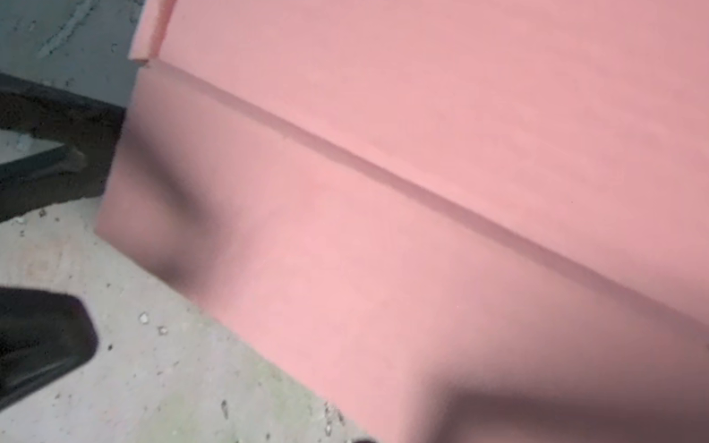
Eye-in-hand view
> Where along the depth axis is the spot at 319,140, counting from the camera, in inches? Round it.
5
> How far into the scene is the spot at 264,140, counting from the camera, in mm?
136
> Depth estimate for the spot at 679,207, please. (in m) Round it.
0.08
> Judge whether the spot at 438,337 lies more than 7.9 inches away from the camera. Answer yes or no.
no
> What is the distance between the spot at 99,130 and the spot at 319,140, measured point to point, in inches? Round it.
3
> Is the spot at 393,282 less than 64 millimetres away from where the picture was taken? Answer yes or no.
no
